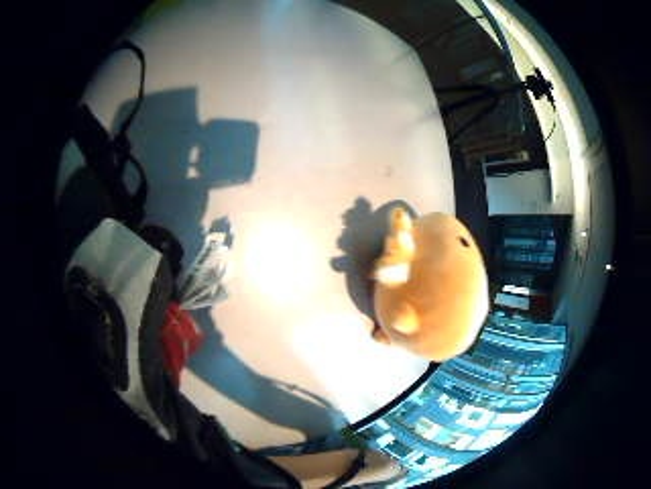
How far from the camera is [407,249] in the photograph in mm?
81
